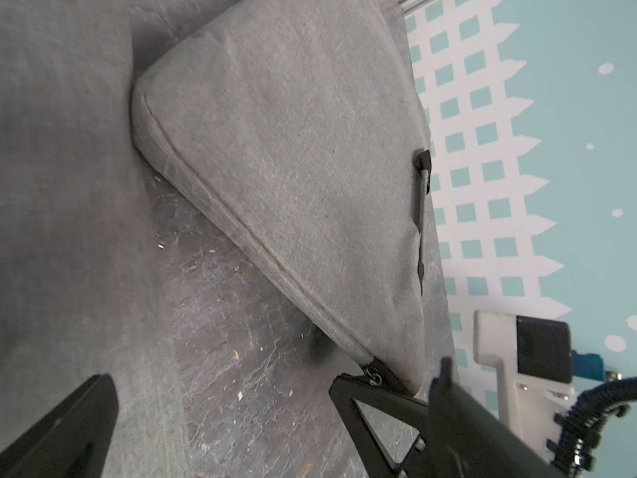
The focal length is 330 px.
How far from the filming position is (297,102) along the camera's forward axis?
231 mm

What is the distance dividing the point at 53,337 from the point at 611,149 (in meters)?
0.66

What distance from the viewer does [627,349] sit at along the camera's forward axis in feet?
1.74

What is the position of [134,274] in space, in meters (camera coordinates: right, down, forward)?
(-0.081, 0.015, 0.134)

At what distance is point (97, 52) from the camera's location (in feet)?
0.41

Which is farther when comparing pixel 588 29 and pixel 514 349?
pixel 588 29

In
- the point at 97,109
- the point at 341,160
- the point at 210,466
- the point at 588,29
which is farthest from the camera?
the point at 588,29

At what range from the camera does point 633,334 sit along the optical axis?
52.5cm

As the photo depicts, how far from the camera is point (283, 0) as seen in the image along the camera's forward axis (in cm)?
23.4

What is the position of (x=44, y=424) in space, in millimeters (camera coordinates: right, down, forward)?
(-63, 40, 68)

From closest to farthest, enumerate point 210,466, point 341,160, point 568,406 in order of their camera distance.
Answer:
point 210,466, point 568,406, point 341,160

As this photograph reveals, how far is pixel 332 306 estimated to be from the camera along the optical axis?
24.0 cm

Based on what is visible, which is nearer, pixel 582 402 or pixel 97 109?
pixel 97 109

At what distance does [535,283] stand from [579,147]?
0.20 m

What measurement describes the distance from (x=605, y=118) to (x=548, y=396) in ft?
1.54

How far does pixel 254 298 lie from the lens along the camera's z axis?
23.9cm

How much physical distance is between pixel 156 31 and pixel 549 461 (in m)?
0.34

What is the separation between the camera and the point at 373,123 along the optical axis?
0.33 meters

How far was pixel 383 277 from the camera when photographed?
1.005 feet

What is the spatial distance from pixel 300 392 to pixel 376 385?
0.06 metres

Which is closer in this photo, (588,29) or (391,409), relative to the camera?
(391,409)

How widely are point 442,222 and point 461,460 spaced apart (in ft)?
1.95

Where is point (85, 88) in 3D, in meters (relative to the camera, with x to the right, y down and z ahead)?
(-0.099, -0.060, 0.120)
